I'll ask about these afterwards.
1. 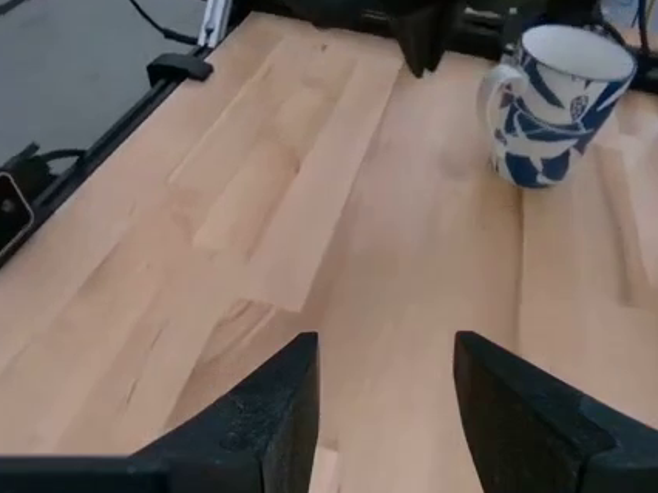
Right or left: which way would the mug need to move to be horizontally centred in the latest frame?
Left
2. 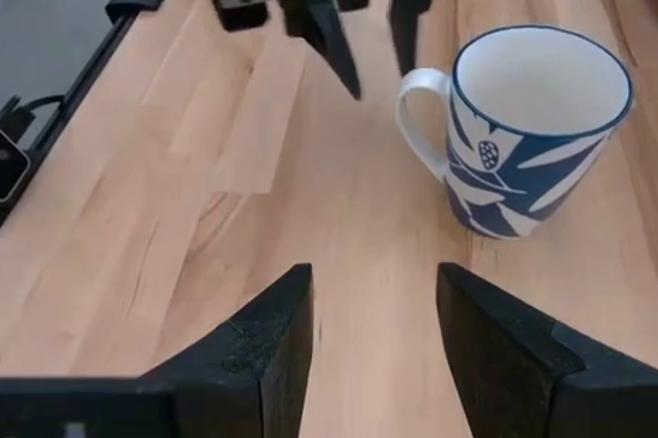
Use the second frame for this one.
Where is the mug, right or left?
Right
